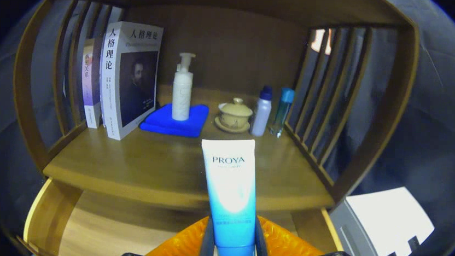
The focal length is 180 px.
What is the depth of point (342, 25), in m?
0.24
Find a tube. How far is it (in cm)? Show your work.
Location: (229, 196)
Opposite edges: (209, 204), (256, 203)
Size in the image = sqrt((256 - 209)**2 + (204 - 203)**2) = 47 px
Physical size ~ 3.5 cm
Depth = focal length * physical size / size in the image = 180 * 3.5 / 47 = 13.4 cm
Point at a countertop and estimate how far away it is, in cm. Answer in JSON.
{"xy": [141, 169], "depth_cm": 26.0}
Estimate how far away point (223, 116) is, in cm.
39.3
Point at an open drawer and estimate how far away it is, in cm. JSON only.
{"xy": [98, 228], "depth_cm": 22.8}
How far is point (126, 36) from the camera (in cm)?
21.2
